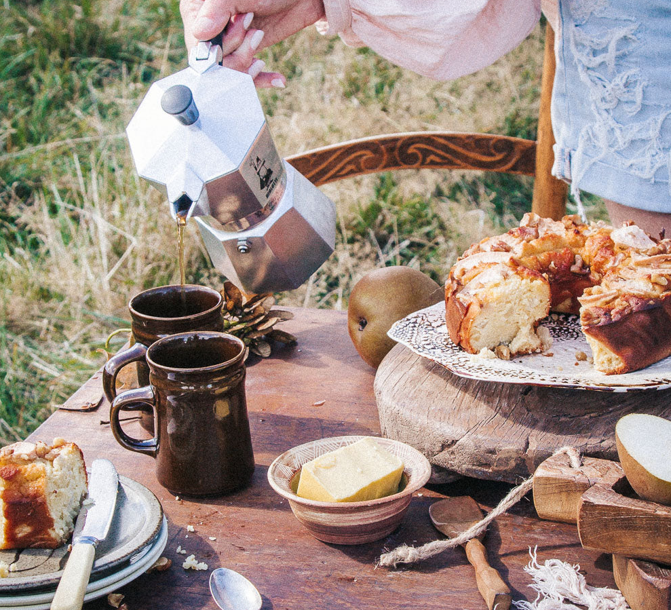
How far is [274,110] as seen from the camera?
10.4 ft

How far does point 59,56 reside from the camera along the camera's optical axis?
3256mm

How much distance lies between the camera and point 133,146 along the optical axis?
2.83 ft

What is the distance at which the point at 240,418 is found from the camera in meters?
0.85

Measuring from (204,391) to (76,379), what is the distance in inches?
51.6

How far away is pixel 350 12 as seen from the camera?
1275mm

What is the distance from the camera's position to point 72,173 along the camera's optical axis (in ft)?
9.22

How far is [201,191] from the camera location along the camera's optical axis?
2.75 feet

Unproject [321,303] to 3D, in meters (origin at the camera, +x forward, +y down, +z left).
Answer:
(2.38, 0.00, 0.04)

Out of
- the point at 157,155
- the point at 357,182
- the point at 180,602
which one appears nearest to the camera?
the point at 180,602

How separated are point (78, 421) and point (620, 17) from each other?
991mm

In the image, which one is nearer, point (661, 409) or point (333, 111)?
point (661, 409)

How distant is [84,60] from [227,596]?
2.93 m

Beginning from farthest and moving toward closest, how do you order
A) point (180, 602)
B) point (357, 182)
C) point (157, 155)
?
point (357, 182) > point (157, 155) > point (180, 602)

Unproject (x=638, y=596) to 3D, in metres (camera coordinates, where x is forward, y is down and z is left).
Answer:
(0.65, 0.24, -0.25)

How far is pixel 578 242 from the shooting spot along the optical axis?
3.61ft

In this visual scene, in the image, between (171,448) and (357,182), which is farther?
(357,182)

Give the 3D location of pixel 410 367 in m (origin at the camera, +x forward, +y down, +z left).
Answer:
(0.99, 0.08, -0.09)

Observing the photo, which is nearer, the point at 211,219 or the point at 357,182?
the point at 211,219

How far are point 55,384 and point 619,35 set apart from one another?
1556 mm

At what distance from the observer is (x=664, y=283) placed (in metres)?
0.94

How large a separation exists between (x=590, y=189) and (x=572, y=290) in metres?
0.29

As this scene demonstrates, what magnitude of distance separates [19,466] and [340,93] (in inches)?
103
